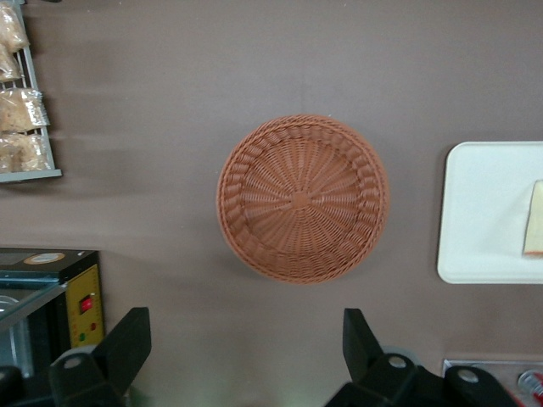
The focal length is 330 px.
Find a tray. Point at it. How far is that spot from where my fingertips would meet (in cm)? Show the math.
Where the fingertips would meet: at (249, 313), depth ≈ 16.3 cm
Tray: at (490, 175), depth ≈ 59.4 cm
Forward = object depth - fingertip depth = 59.4 - 16.3 = 43.1 cm
Right of the fingertips ≈ 40.7 cm
Down from the fingertips ≈ -11.1 cm
Straight-line distance = sqrt(forward^2 + right^2 + down^2) = sqrt(43.1^2 + 40.7^2 + (-11.1)^2) = 60.3 cm
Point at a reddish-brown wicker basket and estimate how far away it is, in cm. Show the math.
Pixel: (302, 194)
Edge pixels: (226, 160), (378, 236)
Size in the image = sqrt((378 - 226)^2 + (236 - 160)^2) = 170 px
Real size ≈ 28.8 cm
Distance from the camera = focal length * real size / size in the image = 330 * 28.8 / 170 = 55.9 cm
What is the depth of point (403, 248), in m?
0.625
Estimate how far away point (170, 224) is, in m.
0.631
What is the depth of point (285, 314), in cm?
65.6
